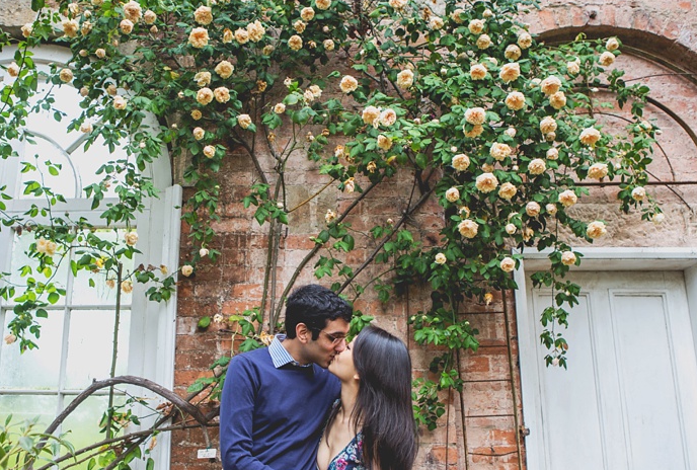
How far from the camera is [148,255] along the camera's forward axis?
11.0ft

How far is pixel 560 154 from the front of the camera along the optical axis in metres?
3.19

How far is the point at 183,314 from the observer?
10.6 ft

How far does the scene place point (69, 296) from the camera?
3.36 metres

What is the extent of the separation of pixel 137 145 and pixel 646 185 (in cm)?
277

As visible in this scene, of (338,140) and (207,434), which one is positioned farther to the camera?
(338,140)

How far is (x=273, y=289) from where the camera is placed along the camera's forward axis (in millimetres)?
3259

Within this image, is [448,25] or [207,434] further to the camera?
[448,25]

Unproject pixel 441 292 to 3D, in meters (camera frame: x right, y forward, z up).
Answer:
(0.46, 3.23, -0.29)

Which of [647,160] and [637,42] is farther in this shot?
[637,42]

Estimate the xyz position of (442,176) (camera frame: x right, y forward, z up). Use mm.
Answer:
(497, 3468, 310)

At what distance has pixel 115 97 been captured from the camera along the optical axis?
3.13 m

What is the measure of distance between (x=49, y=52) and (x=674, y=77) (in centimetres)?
370

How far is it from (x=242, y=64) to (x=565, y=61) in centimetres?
170

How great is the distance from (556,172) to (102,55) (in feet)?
7.91

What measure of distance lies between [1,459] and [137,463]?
1.79 meters

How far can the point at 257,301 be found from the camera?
3264 millimetres

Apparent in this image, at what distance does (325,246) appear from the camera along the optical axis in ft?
11.1

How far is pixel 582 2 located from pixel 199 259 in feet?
8.84

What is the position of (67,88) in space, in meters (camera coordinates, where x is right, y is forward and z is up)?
(-1.69, 3.72, 0.88)

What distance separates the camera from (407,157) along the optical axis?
3.21 m
